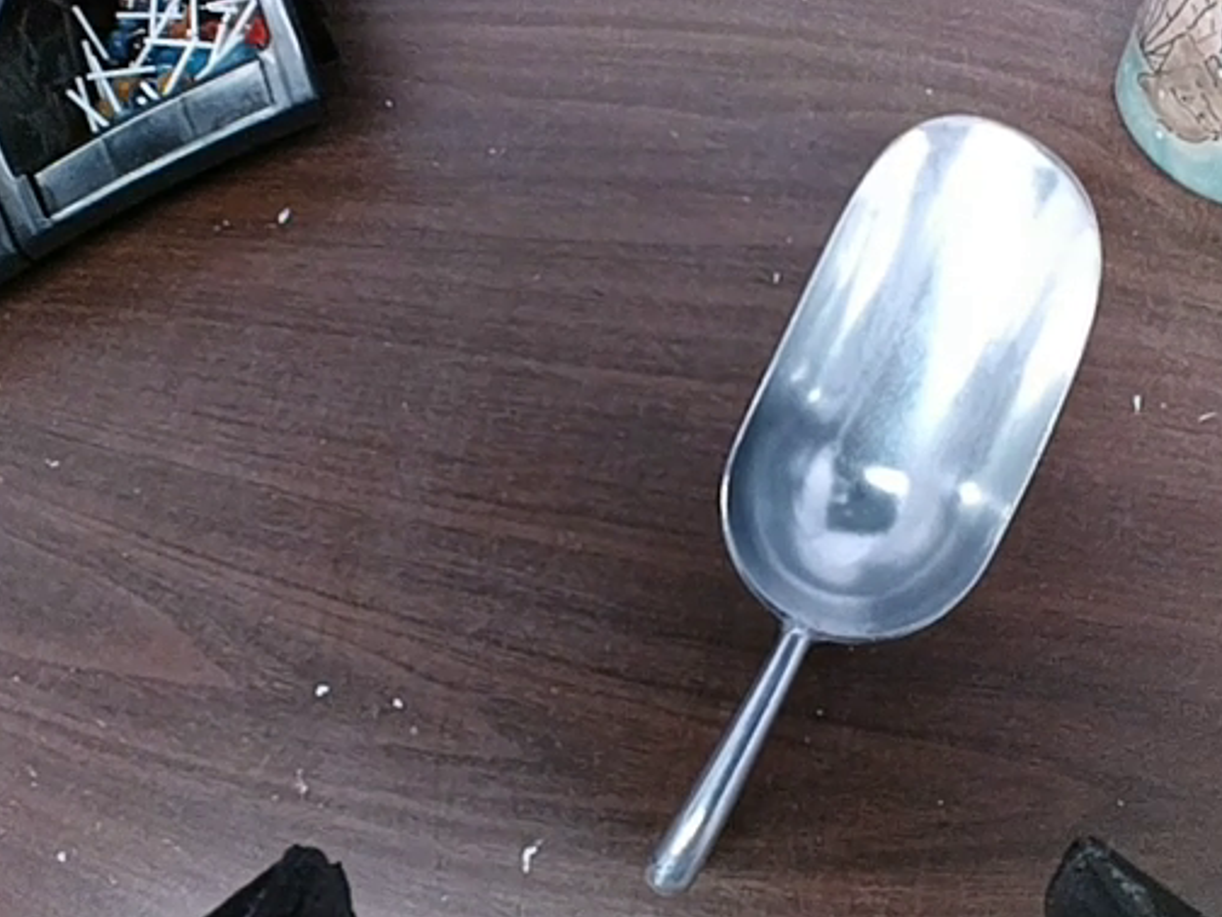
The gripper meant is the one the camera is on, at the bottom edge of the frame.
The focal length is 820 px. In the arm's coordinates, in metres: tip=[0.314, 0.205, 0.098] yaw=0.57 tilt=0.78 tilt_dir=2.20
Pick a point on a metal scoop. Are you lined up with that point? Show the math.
Metal scoop: at (915, 374)
Going straight down, the gripper lands at: (718, 847)
Gap right in the image ≈ 0.044 m
Gap up in the image ≈ 0.095 m
Image right, in the arm's axes = (cos(yaw), sin(yaw)) = (cos(0.57), sin(0.57)) = (0.842, 0.540)
Image up, in the arm's axes = (-sin(yaw), cos(yaw)) = (-0.540, 0.842)
Move = gap right × image right + gap up × image up = 0.044 × (0.842, 0.540) + 0.095 × (-0.540, 0.842) = (-0.014, 0.104) m
Target = tip + move = (0.314, 0.205) + (-0.014, 0.104) = (0.300, 0.309) m
Distance to move = √((-0.014)² + 0.104²) = 0.105 m
Lined up (within 0.02 m)? 0.105 ≥ 0.02, so no
